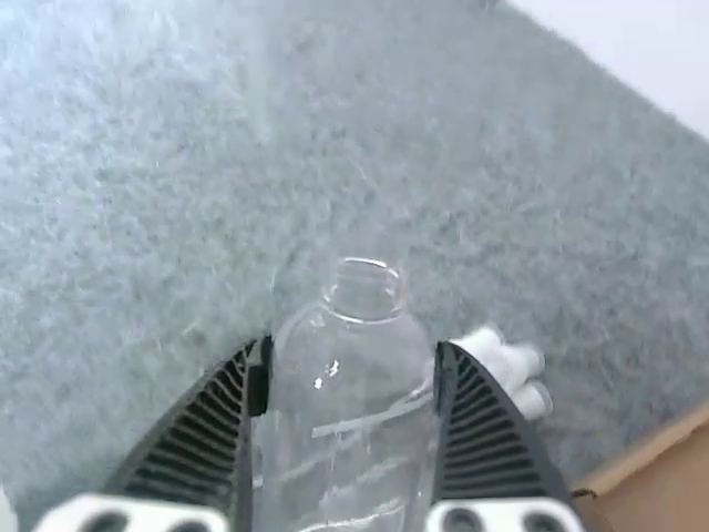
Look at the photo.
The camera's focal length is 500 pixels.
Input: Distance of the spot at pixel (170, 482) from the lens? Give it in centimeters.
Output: I'd say 8.5 cm.
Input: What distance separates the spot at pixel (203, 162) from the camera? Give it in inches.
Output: Looks like 12.5 in.
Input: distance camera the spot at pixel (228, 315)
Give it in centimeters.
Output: Somewhere near 26.5 cm.
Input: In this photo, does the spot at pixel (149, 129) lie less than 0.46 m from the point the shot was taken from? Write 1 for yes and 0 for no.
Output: 1
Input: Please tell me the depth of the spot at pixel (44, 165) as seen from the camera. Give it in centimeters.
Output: It's about 30.4 cm away.
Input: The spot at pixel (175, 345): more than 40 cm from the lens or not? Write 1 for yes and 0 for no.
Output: 0
